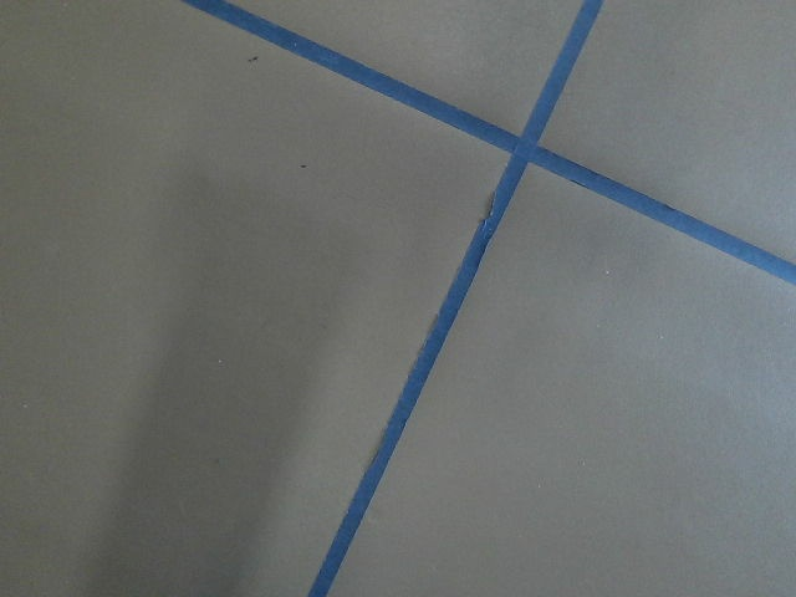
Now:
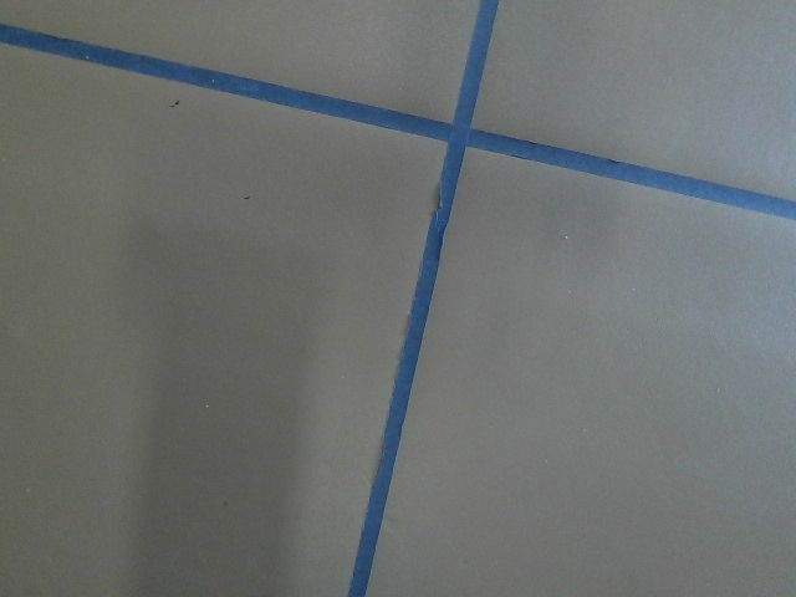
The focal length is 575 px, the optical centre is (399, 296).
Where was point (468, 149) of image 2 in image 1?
[530, 165]
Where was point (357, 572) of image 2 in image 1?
[331, 555]
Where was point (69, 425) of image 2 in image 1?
[80, 351]
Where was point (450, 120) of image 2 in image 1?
[519, 133]
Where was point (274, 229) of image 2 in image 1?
[323, 202]
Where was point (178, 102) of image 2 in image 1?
[256, 58]
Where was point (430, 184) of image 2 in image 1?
[486, 191]
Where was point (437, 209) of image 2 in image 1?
[486, 217]
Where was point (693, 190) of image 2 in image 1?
[740, 253]
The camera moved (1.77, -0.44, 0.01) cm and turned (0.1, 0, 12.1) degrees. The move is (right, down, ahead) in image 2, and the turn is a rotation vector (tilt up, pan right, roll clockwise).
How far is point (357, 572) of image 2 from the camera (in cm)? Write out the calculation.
In image 1: (331, 555)
Lens distortion: small
Corrected for the turn = (331, 555) rotated by (-0.1, 0, -12.1) degrees = (387, 565)
Parallax in x = 387 − 357 = 30 px
Pixels from centre = 387 − 399 = -12 px
Depth = (focal length × move right − pixels from centre × move ahead) / parallax = (575 × 1.77 − (-12) × 0.01) / 30 = (1017.75 − (-0.12)) / 30 = 1017.87 / 30 = 33.9 cm
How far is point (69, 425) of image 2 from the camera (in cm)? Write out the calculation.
In image 1: (80, 351)
Lens distortion: small
Corrected for the turn = (80, 351) rotated by (-0.1, 0, -12.1) degrees = (99, 418)
Parallax in x = 99 − 69 = 30 px
Pixels from centre = 99 − 399 = -300 px
Depth = (focal length × move right − pixels from centre × move ahead) / parallax = (575 × 1.77 − (-300) × 0.01) / 30 = (1017.75 − (-3)) / 30 = 1020.75 / 30 = 34.0 cm
